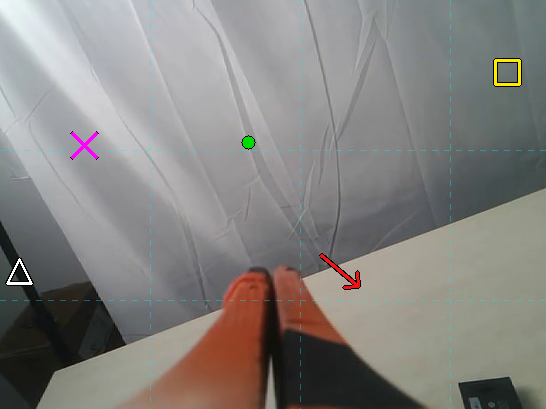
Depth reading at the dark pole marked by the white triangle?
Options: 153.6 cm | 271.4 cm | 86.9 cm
86.9 cm
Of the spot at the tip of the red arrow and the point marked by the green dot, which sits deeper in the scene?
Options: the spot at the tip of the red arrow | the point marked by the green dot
the point marked by the green dot
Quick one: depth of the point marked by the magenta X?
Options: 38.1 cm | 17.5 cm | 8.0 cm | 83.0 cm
83.0 cm
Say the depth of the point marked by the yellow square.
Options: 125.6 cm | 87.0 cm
87.0 cm
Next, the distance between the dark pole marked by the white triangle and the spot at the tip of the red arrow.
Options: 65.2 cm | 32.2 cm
65.2 cm
